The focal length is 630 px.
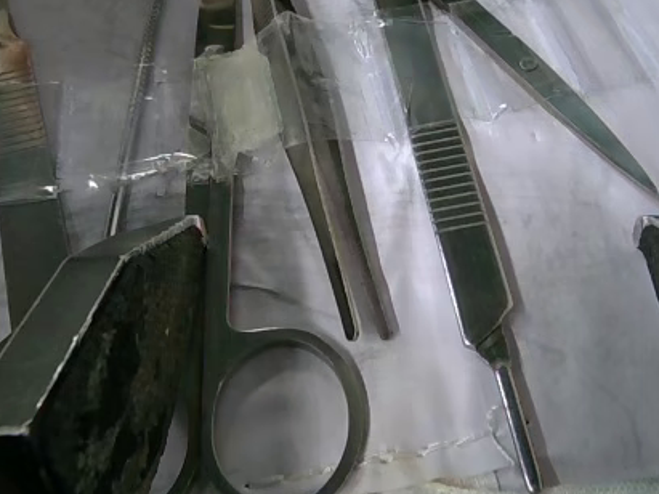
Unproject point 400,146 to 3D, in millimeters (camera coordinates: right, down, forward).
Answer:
(13, -18, 114)

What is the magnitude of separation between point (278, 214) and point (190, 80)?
3.7 cm

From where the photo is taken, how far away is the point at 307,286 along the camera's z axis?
0.334 feet

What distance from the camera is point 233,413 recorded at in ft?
0.303

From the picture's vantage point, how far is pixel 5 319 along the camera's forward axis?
0.324 ft

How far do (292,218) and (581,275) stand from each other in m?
0.048

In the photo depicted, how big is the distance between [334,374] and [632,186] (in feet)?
0.198

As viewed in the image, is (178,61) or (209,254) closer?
(209,254)

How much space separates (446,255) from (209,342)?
1.56 inches

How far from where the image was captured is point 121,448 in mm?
72

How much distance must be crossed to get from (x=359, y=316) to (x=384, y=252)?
0.012 metres

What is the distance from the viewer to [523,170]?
0.109 meters

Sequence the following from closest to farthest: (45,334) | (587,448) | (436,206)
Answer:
(45,334) < (587,448) < (436,206)

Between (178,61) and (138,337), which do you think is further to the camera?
(178,61)

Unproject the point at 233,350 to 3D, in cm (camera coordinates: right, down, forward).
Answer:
(-1.4, 1.5, 9.5)

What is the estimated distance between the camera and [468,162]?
111 mm

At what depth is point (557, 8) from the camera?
5.16 inches

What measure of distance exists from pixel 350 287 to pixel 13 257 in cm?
5.5

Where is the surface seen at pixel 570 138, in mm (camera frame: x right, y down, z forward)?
(44, -20, 112)

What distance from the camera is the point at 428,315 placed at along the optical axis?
0.099 metres

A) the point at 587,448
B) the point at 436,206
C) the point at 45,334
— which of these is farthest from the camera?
the point at 436,206

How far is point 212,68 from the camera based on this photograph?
12.4cm
